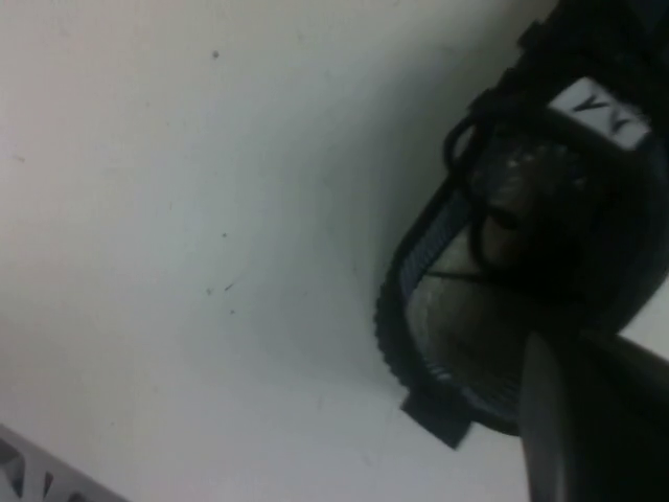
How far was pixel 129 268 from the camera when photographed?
1.131ft

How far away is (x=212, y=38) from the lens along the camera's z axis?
0.337 meters

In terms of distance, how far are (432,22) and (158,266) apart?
0.188m

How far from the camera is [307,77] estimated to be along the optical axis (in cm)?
32.3

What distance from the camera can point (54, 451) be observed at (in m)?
0.354

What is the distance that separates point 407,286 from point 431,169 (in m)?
0.063

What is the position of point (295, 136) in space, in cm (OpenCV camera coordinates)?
(-1.6, -6.3, 32.3)

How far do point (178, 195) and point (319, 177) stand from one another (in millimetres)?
79

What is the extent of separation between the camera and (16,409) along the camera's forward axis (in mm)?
361

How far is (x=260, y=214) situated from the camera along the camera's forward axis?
0.327 meters

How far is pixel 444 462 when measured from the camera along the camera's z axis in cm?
30.2

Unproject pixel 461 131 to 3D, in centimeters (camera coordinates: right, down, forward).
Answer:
(6.4, -6.0, 29.6)

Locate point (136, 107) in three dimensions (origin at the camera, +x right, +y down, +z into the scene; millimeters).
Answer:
(-103, -83, 346)

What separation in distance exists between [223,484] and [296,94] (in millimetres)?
206

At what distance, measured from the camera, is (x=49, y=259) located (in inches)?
14.05

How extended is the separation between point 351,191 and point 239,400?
122mm

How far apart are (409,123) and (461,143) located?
0.027m

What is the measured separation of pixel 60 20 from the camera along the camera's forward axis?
0.360 meters
